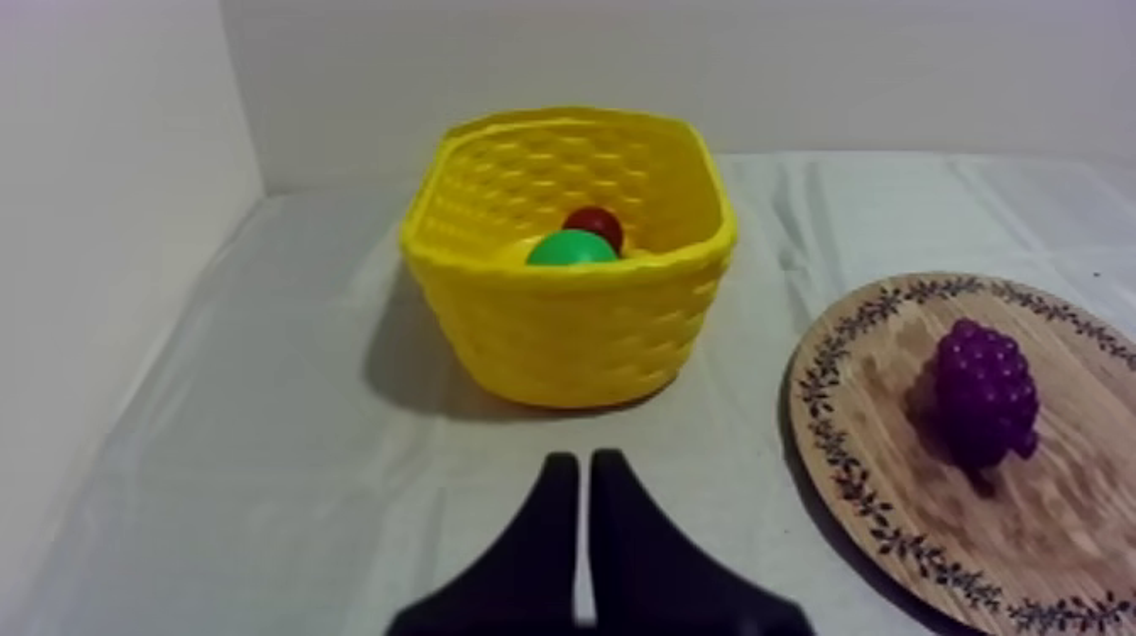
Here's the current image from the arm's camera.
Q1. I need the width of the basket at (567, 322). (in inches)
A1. 7.1 in.

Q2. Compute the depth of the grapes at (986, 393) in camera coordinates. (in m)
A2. 0.300 m.

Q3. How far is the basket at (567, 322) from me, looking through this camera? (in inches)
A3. 13.9 in.

